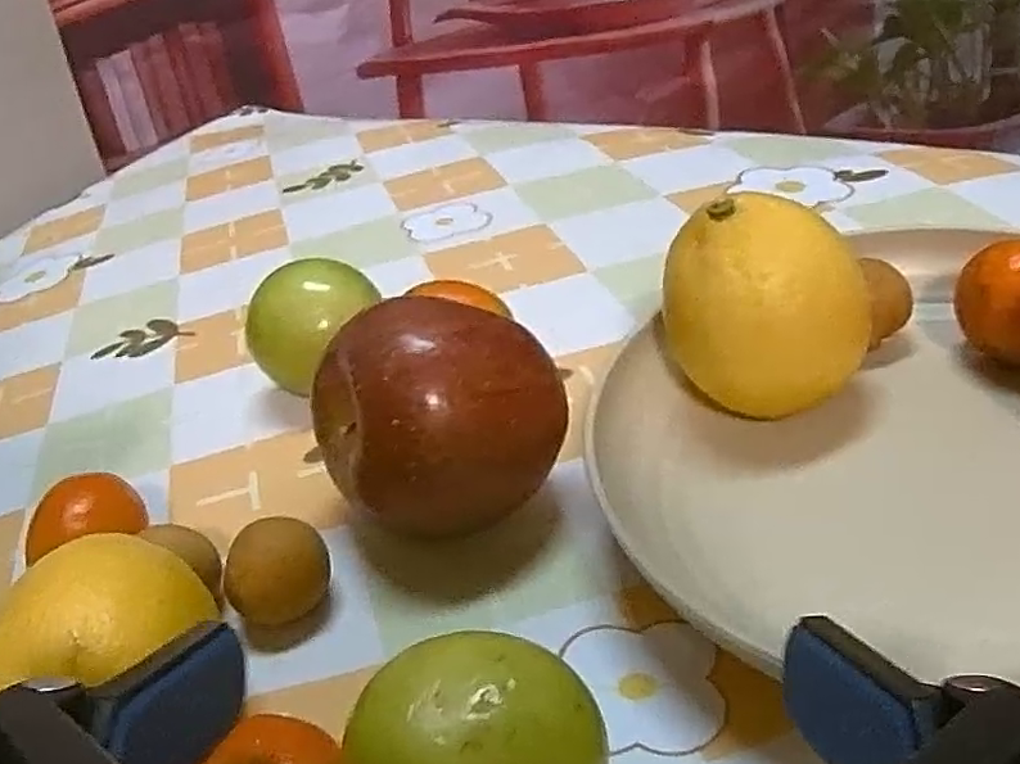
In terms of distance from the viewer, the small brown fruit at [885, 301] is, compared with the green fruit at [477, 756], farther.
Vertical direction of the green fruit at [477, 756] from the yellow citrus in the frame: down
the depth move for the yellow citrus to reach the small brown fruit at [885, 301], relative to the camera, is farther
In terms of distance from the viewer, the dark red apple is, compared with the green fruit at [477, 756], farther.
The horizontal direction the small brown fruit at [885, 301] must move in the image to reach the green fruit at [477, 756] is left.
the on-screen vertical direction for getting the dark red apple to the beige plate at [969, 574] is down
